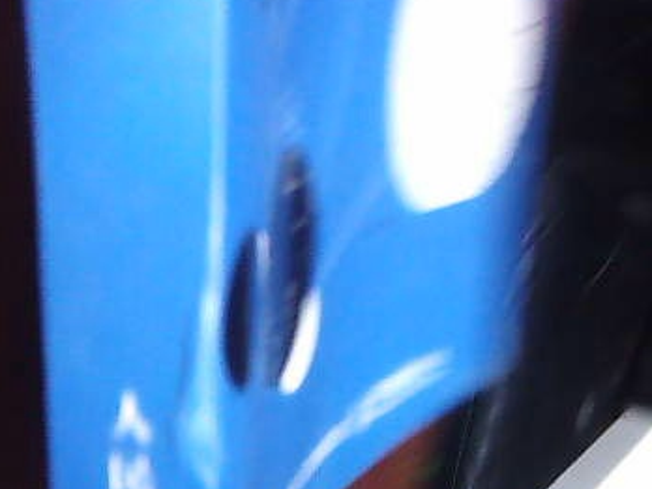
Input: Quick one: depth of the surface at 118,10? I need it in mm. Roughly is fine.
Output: 58 millimeters.
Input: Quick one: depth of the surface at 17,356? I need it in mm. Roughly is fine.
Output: 131 millimeters.
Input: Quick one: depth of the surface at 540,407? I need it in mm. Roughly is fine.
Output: 1051 millimeters.
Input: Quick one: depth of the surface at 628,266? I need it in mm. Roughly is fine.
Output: 1200 millimeters.
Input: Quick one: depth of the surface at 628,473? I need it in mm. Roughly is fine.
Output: 440 millimeters.
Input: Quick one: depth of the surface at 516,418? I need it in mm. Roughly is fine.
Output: 1000 millimeters.
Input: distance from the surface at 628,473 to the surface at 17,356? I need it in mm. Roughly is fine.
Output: 380 millimeters.
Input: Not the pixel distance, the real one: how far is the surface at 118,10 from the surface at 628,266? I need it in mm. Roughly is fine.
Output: 1218 millimeters.
